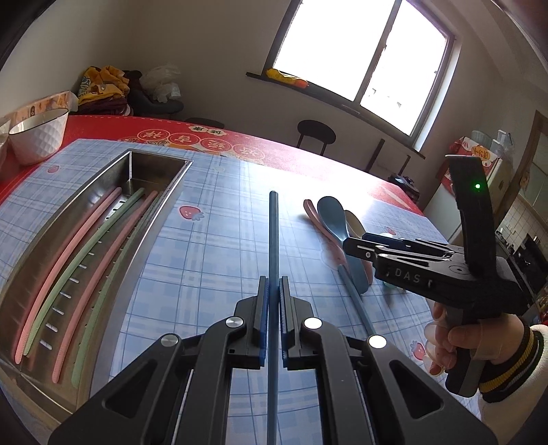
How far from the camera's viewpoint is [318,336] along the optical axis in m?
0.069

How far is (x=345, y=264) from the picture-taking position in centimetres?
23.8

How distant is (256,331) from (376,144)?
161.6cm

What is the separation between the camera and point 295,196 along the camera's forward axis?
335 mm

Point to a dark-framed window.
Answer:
(359, 51)

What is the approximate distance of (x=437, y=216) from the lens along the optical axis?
4.771 feet

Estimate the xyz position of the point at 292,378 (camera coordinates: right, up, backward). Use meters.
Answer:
(0.014, -0.107, -0.122)

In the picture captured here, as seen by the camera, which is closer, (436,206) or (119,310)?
(119,310)

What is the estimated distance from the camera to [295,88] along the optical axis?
103.0cm

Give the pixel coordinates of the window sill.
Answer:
(308,89)

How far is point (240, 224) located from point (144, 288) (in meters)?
0.129

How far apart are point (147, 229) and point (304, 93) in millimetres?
1259

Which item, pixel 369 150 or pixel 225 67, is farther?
pixel 369 150

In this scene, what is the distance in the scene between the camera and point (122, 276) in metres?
0.100

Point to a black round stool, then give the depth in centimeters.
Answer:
(315, 131), 115.7 centimeters

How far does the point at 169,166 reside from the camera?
23.0 cm

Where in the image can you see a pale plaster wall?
(212, 51)

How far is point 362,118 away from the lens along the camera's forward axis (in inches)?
47.19

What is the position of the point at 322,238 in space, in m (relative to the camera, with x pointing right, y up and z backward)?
(0.065, -0.014, -0.267)

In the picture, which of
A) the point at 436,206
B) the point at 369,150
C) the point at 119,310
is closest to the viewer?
the point at 119,310

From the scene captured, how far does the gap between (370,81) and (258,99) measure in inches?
33.93
